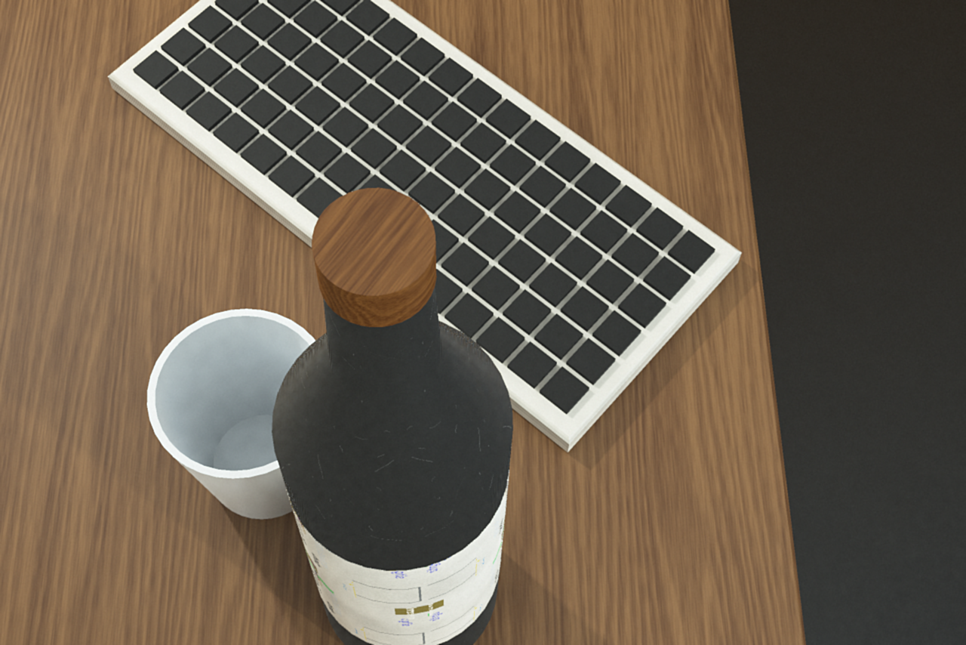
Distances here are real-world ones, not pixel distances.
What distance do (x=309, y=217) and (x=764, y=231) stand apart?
3.570 ft

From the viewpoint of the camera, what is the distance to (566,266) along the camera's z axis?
2.176 feet

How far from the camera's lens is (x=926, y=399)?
1.586 meters

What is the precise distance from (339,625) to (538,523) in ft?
0.345

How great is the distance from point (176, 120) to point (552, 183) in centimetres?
18.8

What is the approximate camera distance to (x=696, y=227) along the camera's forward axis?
67.7 cm

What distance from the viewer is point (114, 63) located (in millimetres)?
730

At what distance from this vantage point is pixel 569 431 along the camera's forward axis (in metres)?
0.629

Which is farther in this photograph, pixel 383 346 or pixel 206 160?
pixel 206 160

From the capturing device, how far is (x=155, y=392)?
55.9cm

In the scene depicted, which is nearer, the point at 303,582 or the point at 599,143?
the point at 303,582

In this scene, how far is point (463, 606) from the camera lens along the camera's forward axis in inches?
20.79

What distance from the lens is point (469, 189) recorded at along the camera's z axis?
2.232 ft

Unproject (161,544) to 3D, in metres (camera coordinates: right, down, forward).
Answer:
(-0.141, 0.097, 0.617)

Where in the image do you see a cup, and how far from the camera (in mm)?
(227, 405), 624 mm

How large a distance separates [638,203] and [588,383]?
0.097 m

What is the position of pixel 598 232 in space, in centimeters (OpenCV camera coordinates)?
(5.5, -4.3, 67.1)

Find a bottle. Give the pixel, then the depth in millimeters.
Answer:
[394,437], 400 millimeters

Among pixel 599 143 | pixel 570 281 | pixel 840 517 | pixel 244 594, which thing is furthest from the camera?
pixel 840 517
